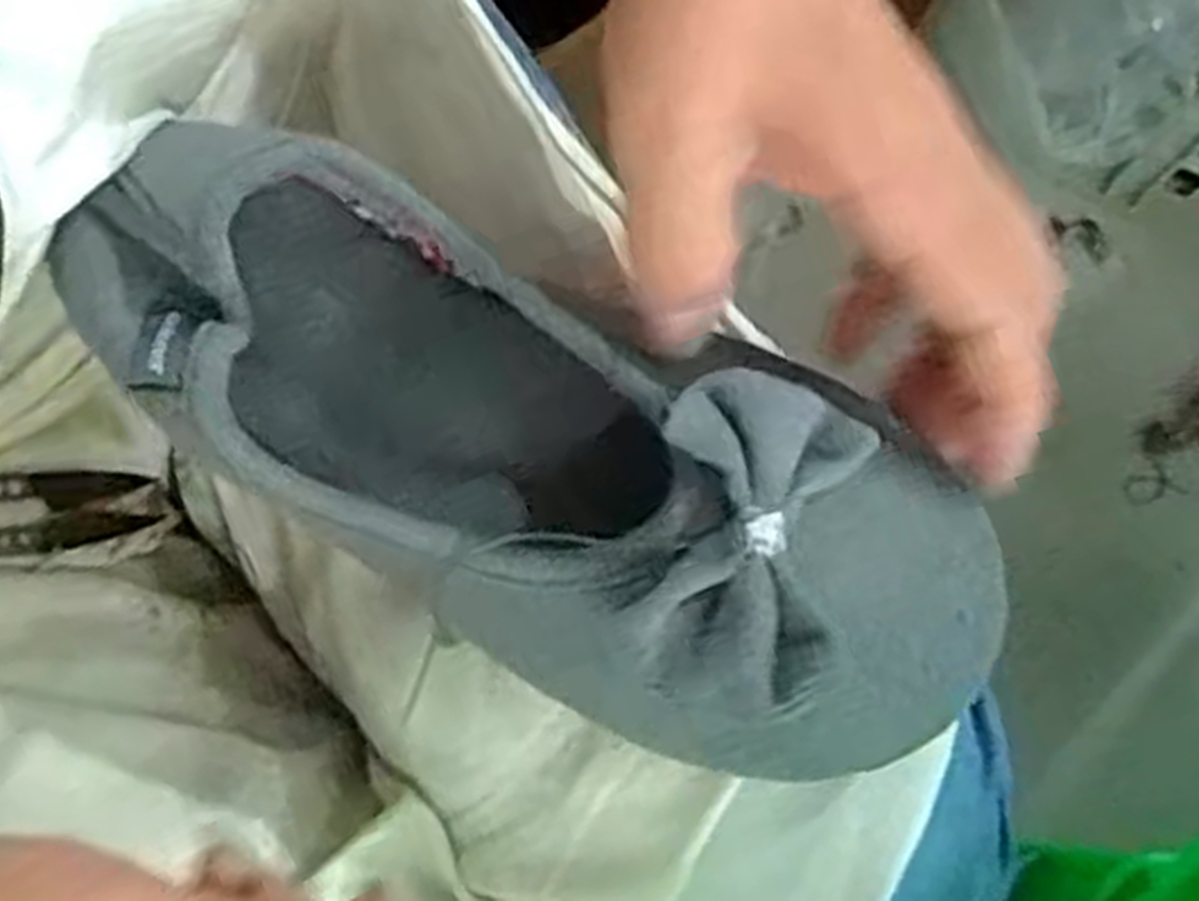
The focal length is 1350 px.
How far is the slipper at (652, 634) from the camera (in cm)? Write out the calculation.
Edge pixels: (59, 223), (986, 690)
Actual span across the line of sight ≈ 23.6 cm
Span in the image = √((986 - 59)² + (690 - 223)²) = 1038 px
Depth = focal length × actual span / span in the image = 1350 × 23.6 / 1038 = 30.7 cm
